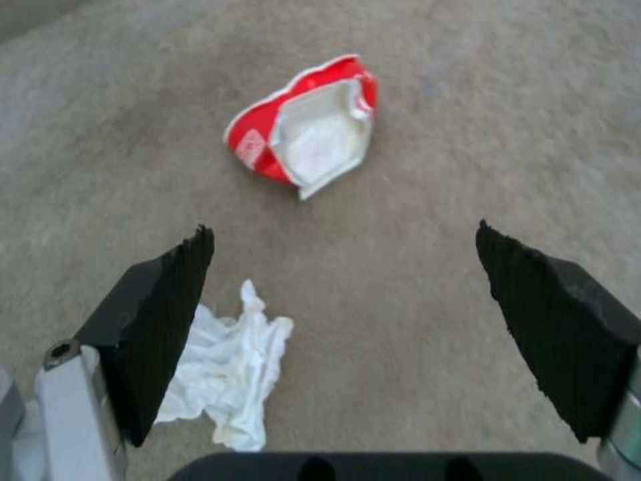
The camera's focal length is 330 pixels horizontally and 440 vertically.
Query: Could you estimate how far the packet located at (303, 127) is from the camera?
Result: 30.1 centimetres
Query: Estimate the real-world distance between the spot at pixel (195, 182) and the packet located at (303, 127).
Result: 12.5 centimetres
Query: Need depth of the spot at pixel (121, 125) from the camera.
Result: 36.7 centimetres
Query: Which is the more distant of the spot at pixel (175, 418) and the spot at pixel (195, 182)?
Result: The spot at pixel (195, 182)
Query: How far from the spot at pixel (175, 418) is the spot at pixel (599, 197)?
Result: 41.3 centimetres
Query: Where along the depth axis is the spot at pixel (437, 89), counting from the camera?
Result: 36.2 centimetres
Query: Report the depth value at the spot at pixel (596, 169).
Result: 32.2 centimetres
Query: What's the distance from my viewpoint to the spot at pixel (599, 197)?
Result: 31.2 centimetres
